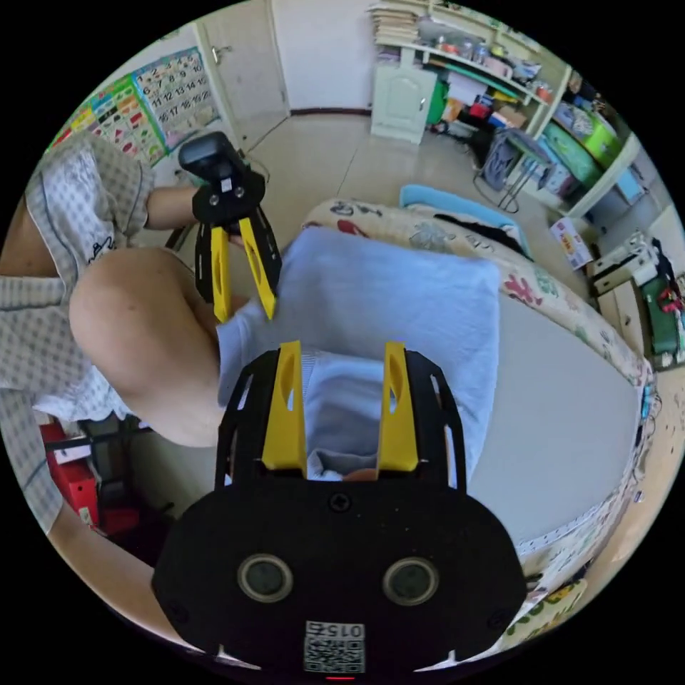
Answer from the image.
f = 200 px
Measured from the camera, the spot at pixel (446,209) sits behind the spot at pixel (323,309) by 51.9 centimeters.
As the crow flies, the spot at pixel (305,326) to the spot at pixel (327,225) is 27.2 centimeters.
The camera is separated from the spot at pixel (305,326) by 36.2 centimeters.
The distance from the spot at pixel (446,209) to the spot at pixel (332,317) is 106.8 centimeters.
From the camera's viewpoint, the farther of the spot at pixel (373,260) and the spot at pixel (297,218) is the spot at pixel (297,218).
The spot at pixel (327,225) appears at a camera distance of 43.9 centimeters.
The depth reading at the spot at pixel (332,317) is 36.3 centimeters.
